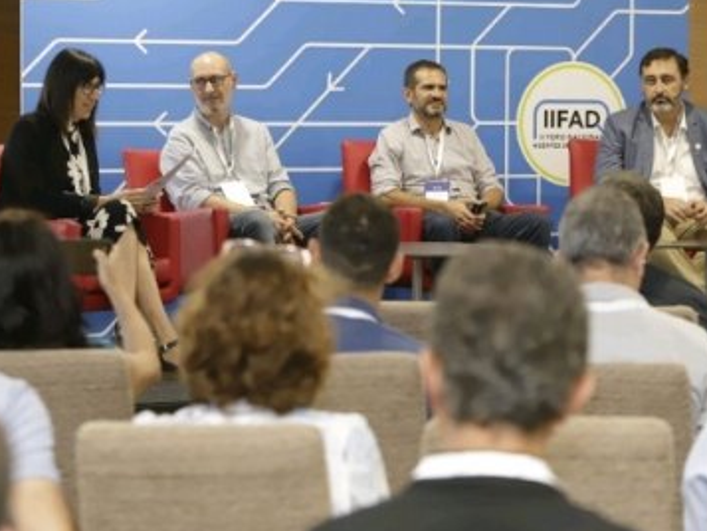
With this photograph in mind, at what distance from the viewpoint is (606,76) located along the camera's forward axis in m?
10.2

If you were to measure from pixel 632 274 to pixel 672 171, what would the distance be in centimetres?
493

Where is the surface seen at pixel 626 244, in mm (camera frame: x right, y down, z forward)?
(663, -50, 4630)

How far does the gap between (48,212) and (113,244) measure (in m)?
0.45

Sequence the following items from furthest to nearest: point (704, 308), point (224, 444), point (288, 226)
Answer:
point (288, 226)
point (704, 308)
point (224, 444)

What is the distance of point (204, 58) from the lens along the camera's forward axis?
9177mm

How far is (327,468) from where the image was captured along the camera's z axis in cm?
314

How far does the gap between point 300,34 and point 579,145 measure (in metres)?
1.54

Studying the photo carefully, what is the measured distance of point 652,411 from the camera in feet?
12.4

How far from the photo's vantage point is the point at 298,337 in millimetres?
3201

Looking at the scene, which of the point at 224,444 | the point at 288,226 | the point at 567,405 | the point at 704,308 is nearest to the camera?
the point at 567,405

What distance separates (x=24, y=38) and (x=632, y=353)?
572cm

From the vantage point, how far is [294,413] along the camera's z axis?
327cm

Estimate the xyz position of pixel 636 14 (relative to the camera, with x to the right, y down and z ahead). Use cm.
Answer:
(152, -135, 1025)

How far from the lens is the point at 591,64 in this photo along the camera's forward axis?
1022cm

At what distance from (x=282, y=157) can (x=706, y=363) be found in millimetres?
5707

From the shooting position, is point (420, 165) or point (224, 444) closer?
point (224, 444)

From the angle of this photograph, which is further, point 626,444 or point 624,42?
point 624,42

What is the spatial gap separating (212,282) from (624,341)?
54.9 inches

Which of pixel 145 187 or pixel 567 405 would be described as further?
pixel 145 187

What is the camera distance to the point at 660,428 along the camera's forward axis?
2.98 meters

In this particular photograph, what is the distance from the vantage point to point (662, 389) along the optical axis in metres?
3.76

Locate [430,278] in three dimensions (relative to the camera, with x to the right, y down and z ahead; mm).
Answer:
(375, 63, 9310)
